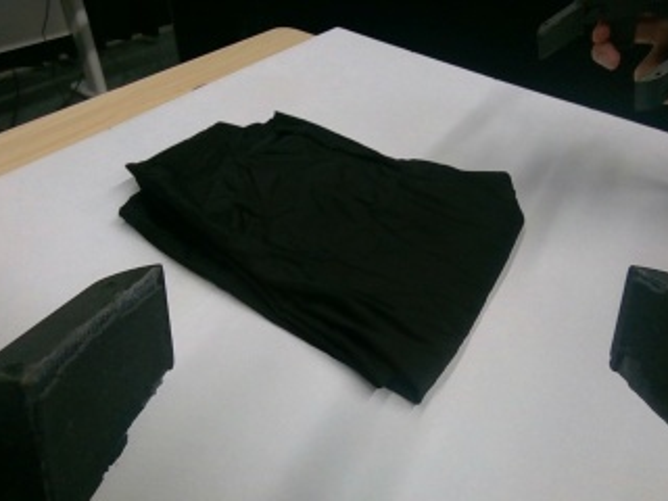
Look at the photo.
### Who's closer to the camera, point (639, 132) or the garment at (337, 241)?
garment at (337, 241)

### Who's closer to the camera, point (209, 441) or point (284, 301)?
point (209, 441)

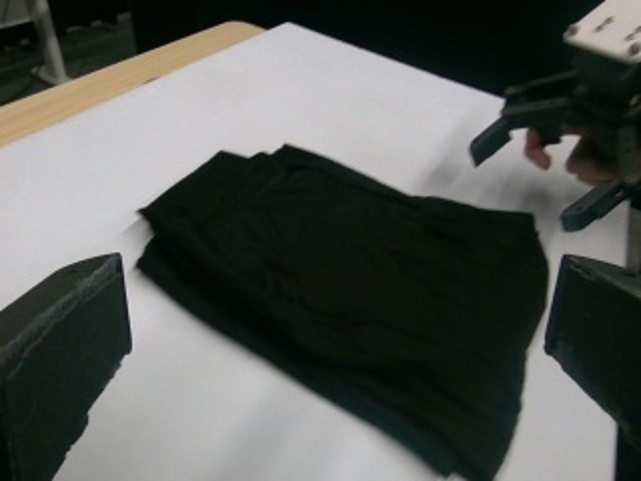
### Who's closer to the camera, point (621, 51) or point (485, 439)?
point (485, 439)

### Who's closer to the camera, point (367, 353) or point (599, 339)?
point (599, 339)

